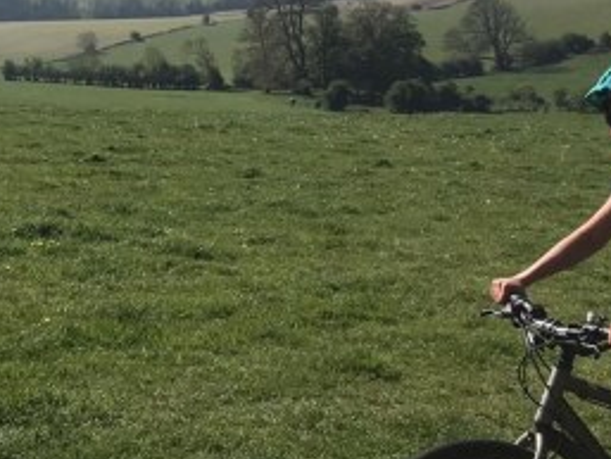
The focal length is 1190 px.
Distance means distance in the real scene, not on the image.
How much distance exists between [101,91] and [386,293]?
42.7m

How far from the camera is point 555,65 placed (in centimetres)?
6745

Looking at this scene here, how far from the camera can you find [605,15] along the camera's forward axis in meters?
83.8

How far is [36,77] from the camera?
60259 millimetres

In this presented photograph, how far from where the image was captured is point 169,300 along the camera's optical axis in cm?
1108

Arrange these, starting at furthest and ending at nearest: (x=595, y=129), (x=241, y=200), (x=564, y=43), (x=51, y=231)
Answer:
1. (x=564, y=43)
2. (x=595, y=129)
3. (x=241, y=200)
4. (x=51, y=231)

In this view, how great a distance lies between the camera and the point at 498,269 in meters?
14.1

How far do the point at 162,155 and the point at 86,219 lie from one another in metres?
7.17

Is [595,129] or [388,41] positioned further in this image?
[388,41]

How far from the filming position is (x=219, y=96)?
5325cm

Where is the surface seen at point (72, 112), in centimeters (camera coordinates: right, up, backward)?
(-598, 301, -3008)

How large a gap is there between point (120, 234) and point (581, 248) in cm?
934

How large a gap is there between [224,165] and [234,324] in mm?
10723

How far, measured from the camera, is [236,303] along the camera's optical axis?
11197 millimetres

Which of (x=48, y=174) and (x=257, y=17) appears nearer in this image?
(x=48, y=174)

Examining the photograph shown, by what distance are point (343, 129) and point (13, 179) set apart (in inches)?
501

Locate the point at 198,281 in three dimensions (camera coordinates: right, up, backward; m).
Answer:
(-1.10, -0.53, -12.10)

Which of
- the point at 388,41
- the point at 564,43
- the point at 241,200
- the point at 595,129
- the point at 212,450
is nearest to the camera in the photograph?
the point at 212,450

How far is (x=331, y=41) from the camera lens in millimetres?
58426

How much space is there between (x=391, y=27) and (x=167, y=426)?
2072 inches

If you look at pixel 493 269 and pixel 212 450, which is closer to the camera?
pixel 212 450

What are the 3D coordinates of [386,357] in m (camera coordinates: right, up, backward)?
(0.63, -1.04, -9.78)

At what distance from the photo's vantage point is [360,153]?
23.6 meters
